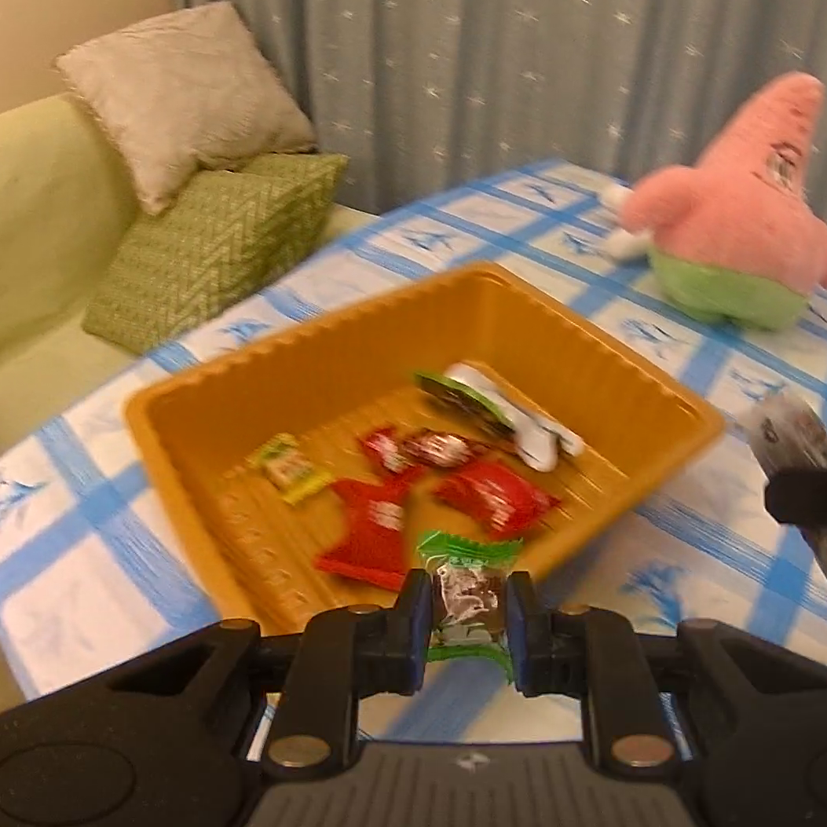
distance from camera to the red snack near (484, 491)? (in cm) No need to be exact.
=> ~31 centimeters
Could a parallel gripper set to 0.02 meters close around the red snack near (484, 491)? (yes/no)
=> no
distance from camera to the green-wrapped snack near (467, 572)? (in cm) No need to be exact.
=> ~15 centimeters
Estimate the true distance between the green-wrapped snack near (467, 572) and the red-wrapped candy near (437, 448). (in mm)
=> ~203 millimeters
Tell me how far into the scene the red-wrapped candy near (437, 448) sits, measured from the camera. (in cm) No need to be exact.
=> ~35 centimeters
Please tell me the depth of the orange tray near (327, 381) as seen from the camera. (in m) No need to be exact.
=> ~0.36 meters
